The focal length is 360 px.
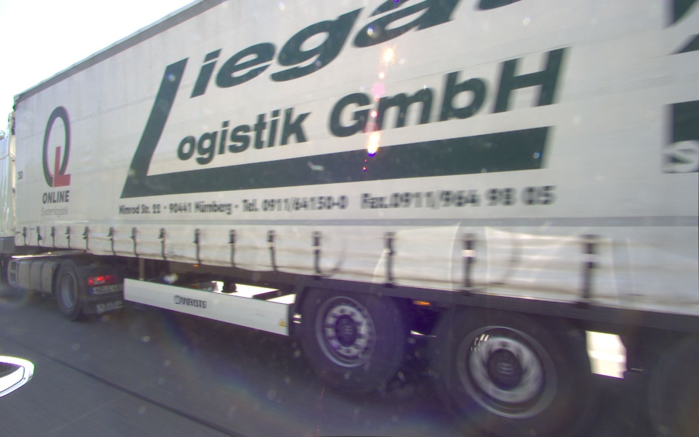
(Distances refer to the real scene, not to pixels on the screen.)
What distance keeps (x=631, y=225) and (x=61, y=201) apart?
754 centimetres

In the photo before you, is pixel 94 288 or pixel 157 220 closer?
pixel 157 220

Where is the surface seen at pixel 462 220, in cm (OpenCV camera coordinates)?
(78, -3, 247)

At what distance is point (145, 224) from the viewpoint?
4.60 metres

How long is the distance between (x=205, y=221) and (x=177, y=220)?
517mm

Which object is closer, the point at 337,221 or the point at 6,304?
the point at 337,221

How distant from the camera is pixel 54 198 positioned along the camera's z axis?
6.17m

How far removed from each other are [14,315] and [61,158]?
2817mm

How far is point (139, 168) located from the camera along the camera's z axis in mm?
4708

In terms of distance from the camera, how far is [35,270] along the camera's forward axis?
22.1 feet

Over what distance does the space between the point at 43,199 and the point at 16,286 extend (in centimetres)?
235

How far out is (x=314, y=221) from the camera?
10.3 ft

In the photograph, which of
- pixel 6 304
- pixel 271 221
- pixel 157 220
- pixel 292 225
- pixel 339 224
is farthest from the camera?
pixel 6 304

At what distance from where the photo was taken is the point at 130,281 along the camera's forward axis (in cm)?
568

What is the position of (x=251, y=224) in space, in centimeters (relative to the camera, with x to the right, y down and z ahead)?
(-98, -1, 358)

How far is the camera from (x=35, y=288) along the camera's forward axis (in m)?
6.78

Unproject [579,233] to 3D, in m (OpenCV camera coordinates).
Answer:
(1.47, 0.05, 2.29)

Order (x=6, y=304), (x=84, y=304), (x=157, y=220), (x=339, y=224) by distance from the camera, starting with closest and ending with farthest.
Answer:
(x=339, y=224)
(x=157, y=220)
(x=84, y=304)
(x=6, y=304)

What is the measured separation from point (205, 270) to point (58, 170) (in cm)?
356

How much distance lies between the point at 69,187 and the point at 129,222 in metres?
1.97

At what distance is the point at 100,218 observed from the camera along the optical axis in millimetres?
5266

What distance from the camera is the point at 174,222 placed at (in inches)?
169

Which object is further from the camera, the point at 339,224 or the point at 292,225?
the point at 292,225
